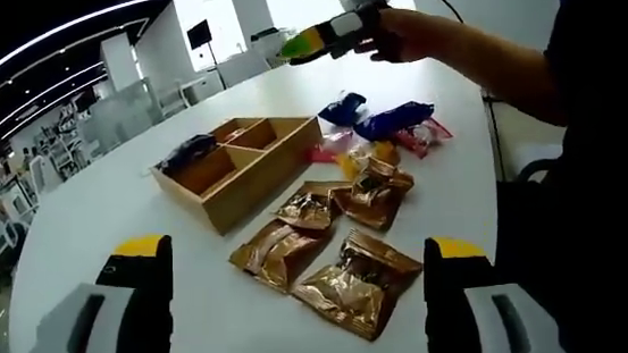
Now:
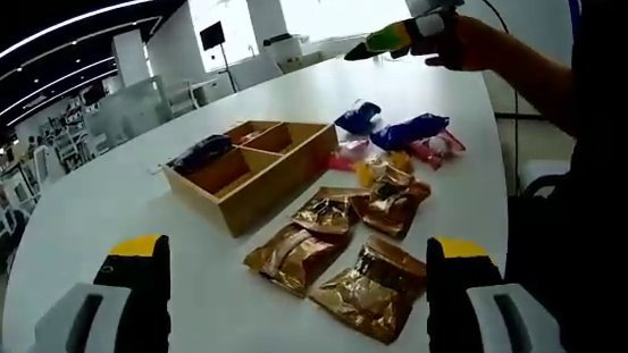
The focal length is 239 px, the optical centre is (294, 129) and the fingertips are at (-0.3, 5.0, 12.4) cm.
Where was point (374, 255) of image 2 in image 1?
[356, 250]
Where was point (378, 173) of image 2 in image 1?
[361, 164]
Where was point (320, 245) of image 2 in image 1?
[302, 241]
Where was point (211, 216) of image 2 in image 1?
[198, 215]
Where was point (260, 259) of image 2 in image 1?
[244, 256]
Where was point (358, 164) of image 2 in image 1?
[341, 156]
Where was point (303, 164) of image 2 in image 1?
[286, 159]
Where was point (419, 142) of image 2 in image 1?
[404, 131]
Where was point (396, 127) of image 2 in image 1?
[379, 117]
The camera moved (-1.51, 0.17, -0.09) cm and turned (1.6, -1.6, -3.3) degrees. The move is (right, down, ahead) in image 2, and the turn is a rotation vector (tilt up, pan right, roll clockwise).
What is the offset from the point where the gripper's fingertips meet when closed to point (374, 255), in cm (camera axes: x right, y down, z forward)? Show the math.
Match in image 1: (356, 250)
Lens distortion: too large to triangulate
Depth by eye ≈ 15.0 cm
Right of the camera ≈ 5.8 cm
Down from the camera ≈ 9.2 cm
Offset = (right, down, depth) - fingertips = (5.8, 9.2, 15.0) - (-0.3, 5.0, 12.4) = (6.1, 4.2, 2.6) cm
Would the fingertips close on that exact spot? no
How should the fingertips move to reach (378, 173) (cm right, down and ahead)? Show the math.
Match in image 1: (361, 164)
Lens distortion: too large to triangulate
Depth by eye ≈ 24.7 cm
Right of the camera ≈ 9.2 cm
Down from the camera ≈ 4.8 cm
Offset = (right, down, depth) - fingertips = (9.2, 4.8, 24.7) - (-0.3, 5.0, 12.4) = (9.5, -0.2, 12.3) cm
Would the fingertips close on that exact spot? no
